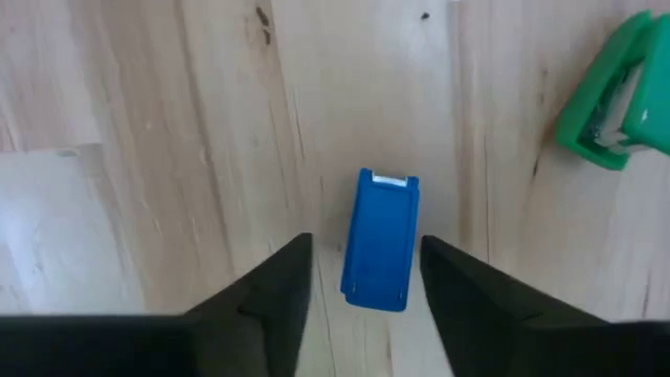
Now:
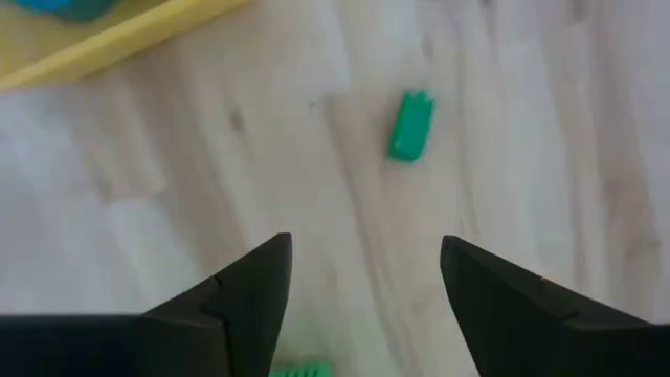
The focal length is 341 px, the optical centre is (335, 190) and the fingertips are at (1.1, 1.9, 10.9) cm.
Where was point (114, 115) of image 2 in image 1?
out of view
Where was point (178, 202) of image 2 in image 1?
[131, 172]
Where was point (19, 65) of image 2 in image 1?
out of view
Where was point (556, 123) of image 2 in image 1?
out of view
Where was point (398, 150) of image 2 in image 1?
[637, 133]
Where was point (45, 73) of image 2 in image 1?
out of view
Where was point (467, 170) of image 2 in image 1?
out of view
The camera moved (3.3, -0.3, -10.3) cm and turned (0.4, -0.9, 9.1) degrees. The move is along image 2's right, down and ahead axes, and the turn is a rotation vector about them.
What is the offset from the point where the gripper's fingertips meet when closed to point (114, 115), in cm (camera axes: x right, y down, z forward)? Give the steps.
Same point in image 1: out of view, so can't triangulate
Depth ≈ 20.3 cm
Right of the camera = (x − centre x) × depth / focal length = (114 − 335) × 20.3 / 341 = -13.2 cm
Down from the camera = (y − centre y) × depth / focal length = (115 − 190) × 20.3 / 341 = -4.5 cm
From the fingertips = (right, down, depth) − fingertips = (-13.2, -4.5, 20.3) − (1.1, 1.9, 10.9) = (-14.3, -6.4, 9.4) cm
Between the fingers? no
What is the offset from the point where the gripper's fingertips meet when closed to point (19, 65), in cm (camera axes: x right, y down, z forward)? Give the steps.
Same point in image 1: out of view, so can't triangulate
Depth ≈ 17.7 cm
Right of the camera ≈ -16.6 cm
Down from the camera ≈ -6.6 cm
From the fingertips = (right, down, depth) − fingertips = (-16.6, -6.6, 17.7) − (1.1, 1.9, 10.9) = (-17.7, -8.5, 6.8) cm
Between the fingers? no
